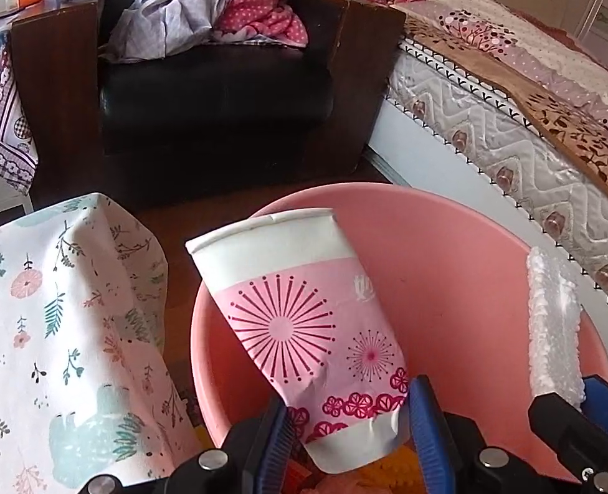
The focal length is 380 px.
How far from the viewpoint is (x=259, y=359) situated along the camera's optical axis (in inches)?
4.24

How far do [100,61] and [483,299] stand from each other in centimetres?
85.2

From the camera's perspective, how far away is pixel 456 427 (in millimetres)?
85

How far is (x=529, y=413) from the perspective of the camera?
0.120 meters

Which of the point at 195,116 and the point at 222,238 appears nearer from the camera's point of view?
the point at 222,238

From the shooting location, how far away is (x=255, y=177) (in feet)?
3.346

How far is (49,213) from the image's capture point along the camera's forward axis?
21.4 centimetres

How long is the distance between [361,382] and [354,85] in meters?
0.972

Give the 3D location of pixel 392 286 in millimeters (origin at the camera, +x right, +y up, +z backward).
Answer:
(67, -30, -286)

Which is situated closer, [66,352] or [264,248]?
[264,248]

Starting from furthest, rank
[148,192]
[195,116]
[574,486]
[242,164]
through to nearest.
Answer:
[242,164] → [148,192] → [195,116] → [574,486]

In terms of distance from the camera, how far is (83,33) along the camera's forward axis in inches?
22.18

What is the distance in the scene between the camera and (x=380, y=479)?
0.713ft

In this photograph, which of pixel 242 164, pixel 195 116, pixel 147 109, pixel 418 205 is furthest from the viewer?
pixel 242 164

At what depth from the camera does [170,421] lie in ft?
0.699

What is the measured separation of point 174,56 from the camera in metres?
0.778

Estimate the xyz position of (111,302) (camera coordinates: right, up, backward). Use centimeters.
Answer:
(-11.1, -2.8, -19.8)

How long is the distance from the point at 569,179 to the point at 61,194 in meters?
1.077

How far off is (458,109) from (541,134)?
23.6 cm

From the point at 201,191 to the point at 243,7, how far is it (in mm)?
498

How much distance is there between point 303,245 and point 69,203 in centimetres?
18.9

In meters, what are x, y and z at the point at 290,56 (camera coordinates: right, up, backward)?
(-0.048, 0.502, -0.923)

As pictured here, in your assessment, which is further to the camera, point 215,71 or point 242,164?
point 242,164
